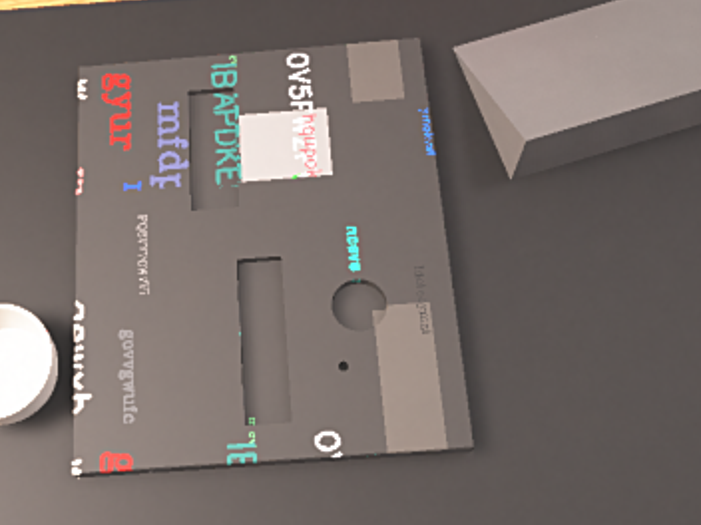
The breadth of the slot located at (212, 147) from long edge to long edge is 0.9 inches.
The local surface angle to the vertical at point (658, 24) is 66°.
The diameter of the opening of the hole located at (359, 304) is 1.0 inches.
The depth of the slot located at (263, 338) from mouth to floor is 0.2 inches.
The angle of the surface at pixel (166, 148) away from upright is 90°.
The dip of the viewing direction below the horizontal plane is 67°.
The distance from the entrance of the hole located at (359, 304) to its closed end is 0.2 inches.
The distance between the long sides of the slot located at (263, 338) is 0.8 inches.
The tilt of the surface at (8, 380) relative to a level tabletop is 0°.
